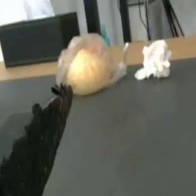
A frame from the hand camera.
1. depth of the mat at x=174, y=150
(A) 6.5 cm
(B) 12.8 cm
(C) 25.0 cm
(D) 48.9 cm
C
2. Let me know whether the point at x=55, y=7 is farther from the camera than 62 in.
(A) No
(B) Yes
A
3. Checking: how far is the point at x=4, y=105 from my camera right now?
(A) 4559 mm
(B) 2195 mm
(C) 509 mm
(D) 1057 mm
C
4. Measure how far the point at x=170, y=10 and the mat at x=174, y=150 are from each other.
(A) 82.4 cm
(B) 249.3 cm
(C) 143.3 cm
B
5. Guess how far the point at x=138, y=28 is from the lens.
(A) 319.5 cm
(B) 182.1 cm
B
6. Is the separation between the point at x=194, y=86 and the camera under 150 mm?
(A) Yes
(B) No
B
